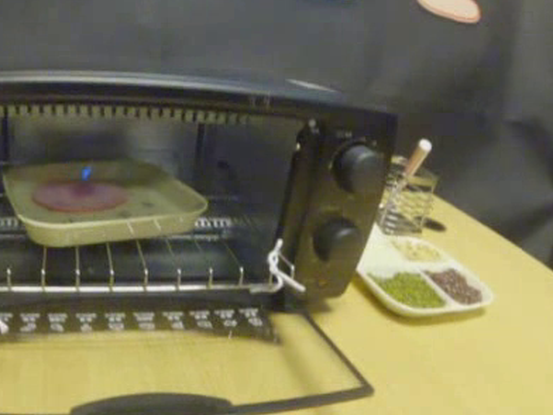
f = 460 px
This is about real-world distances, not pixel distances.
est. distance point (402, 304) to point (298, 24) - 48.1 centimetres
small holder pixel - (405, 202)
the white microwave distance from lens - white microwave not visible
